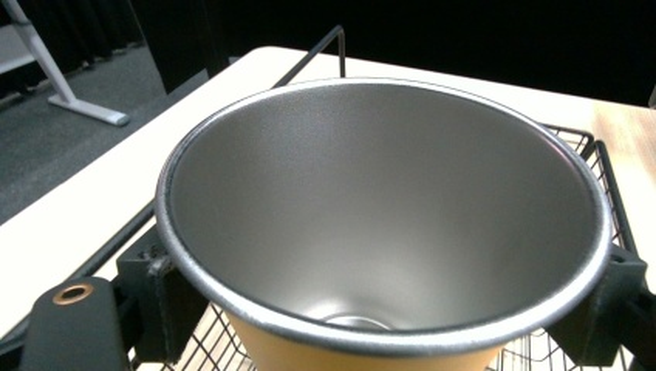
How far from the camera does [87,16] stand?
184.0cm

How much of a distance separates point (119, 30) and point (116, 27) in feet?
0.118

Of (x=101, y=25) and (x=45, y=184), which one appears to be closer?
(x=45, y=184)

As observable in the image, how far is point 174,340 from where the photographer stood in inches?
2.86

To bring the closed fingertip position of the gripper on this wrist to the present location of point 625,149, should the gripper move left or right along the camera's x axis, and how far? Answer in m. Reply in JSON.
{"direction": "right", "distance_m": 0.255}

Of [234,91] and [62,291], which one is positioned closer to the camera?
[62,291]

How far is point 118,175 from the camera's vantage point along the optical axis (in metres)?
0.285

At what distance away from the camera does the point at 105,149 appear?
1405 millimetres

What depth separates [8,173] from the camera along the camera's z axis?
4.309 feet

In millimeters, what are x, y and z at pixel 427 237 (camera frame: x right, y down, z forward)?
(32, 17, 108)

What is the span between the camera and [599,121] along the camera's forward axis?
1.079 ft

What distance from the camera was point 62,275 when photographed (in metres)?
0.212

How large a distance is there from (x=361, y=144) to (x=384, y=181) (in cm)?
1.5

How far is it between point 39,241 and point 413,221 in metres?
0.259

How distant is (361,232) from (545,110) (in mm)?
323

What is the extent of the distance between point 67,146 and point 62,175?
216 millimetres

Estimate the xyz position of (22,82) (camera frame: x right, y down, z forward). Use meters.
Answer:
(-1.635, -0.552, 1.785)

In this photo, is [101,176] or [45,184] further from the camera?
[45,184]

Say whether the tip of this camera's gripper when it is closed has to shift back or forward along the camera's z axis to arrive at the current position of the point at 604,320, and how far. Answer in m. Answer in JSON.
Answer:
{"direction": "back", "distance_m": 0.046}

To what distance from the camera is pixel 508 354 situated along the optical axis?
17.4 cm

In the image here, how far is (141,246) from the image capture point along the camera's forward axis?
7.1 cm

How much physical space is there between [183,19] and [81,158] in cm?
70.3

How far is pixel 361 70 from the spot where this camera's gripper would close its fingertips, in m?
0.339

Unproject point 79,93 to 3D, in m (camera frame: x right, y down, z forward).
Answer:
(-1.315, -0.489, 1.763)

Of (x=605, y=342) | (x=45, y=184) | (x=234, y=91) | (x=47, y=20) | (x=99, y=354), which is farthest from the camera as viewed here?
(x=47, y=20)

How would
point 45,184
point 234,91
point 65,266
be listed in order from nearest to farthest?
point 65,266, point 234,91, point 45,184

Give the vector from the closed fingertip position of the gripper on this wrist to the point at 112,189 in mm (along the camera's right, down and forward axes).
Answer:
(-185, -5, 158)
